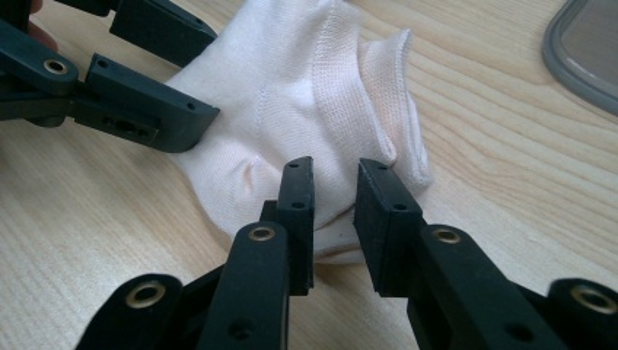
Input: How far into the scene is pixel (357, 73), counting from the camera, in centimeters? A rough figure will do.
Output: 10 centimeters
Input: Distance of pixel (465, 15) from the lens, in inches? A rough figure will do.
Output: 7 inches
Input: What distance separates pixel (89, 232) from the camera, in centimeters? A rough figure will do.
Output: 11 centimeters
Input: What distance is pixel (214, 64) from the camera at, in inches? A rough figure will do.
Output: 5 inches
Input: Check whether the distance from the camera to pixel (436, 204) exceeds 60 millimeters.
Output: yes
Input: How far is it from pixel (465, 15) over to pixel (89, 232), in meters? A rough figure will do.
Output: 0.21 meters
